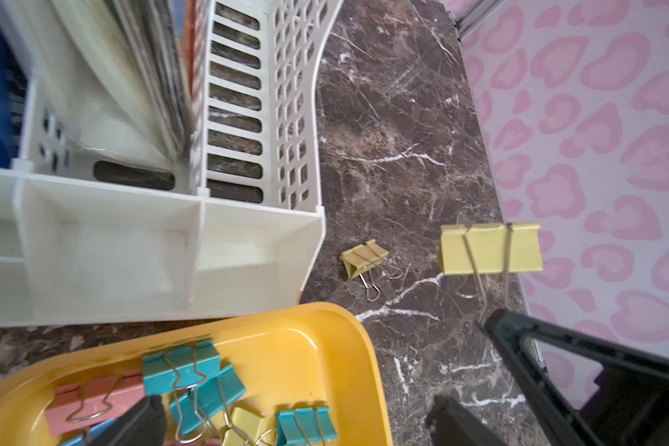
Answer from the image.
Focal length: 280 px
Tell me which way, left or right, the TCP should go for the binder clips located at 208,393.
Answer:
left
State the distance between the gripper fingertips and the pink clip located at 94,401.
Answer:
~147 millimeters
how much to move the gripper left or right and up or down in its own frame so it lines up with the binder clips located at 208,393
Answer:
left 65 millimeters, then down 94 millimeters
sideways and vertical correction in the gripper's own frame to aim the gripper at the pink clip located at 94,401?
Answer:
left 122 millimeters, then down 65 millimeters
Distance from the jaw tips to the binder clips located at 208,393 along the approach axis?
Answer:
~79 millimeters
